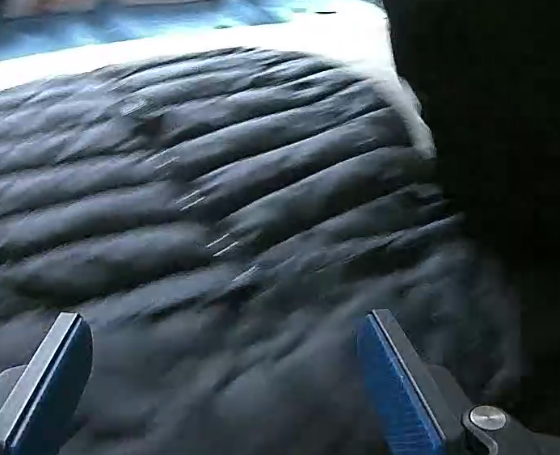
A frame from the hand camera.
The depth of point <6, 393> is 3.3 inches.
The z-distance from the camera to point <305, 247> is 12.5 inches.
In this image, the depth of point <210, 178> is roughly 14.1 inches.
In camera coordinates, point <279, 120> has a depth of 16.3 inches.
